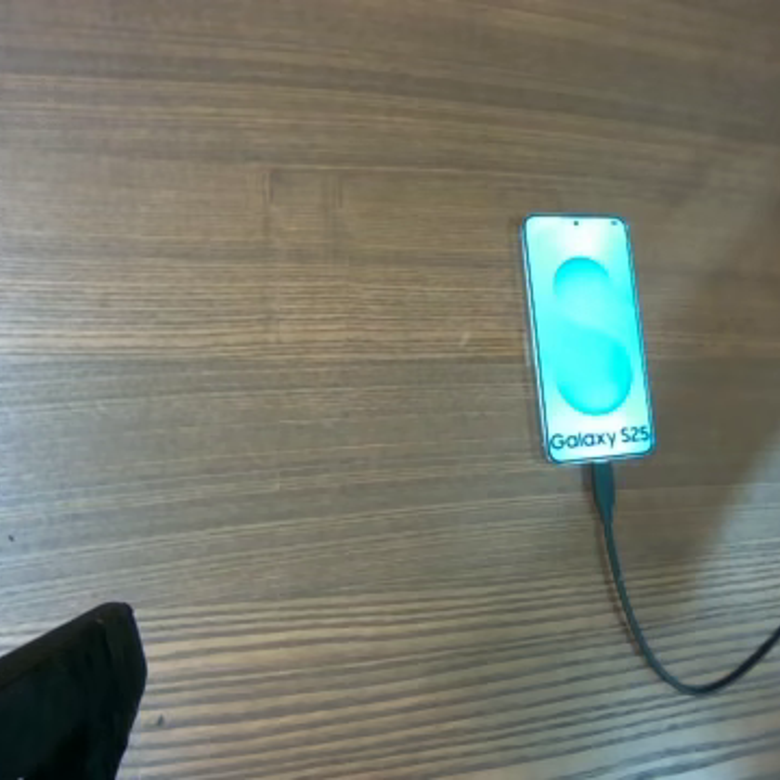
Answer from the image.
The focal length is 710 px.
Query: How far forward is the phone at column 581, row 280, measured from the fingertips along where the gripper points, in centimetres? Round it. Just the number.
Result: 33
Query: distance left right from fingers to the phone at column 581, row 280, in centimetres? Round it.
Result: 5 right
